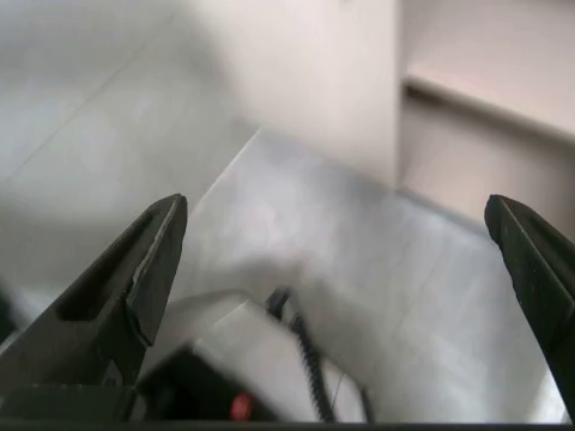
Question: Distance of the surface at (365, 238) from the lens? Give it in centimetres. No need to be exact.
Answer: approximately 82 cm

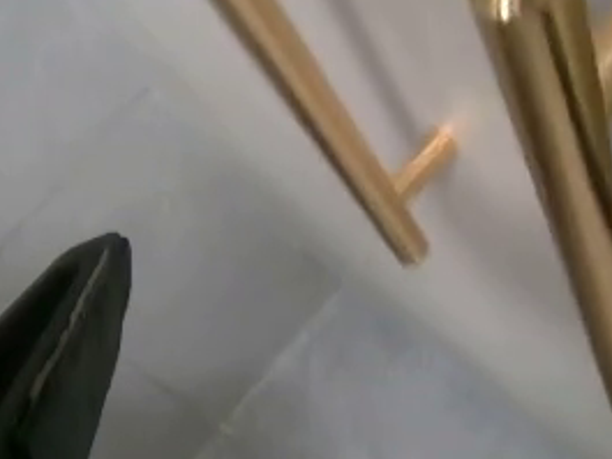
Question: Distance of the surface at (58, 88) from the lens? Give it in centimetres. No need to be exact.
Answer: approximately 61 cm

